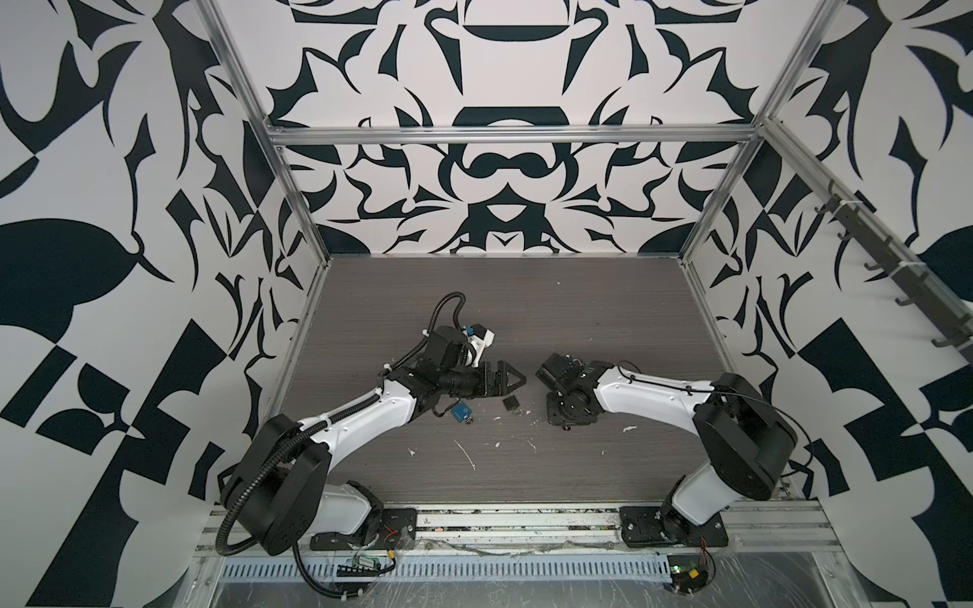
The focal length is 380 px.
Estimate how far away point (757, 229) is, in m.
0.974
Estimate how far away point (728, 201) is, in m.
1.094
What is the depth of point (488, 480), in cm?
81.9
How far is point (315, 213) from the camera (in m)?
1.161
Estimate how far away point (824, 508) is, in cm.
78.3
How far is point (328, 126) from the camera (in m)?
0.957
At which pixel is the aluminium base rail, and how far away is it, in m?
(438, 529), 0.767 m
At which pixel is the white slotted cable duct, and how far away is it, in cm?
(406, 568), 71.8 cm
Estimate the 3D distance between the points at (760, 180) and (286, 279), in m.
1.302
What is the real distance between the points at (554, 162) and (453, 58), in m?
0.362
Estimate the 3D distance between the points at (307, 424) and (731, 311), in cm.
109.4
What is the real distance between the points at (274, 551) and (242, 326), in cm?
60.5
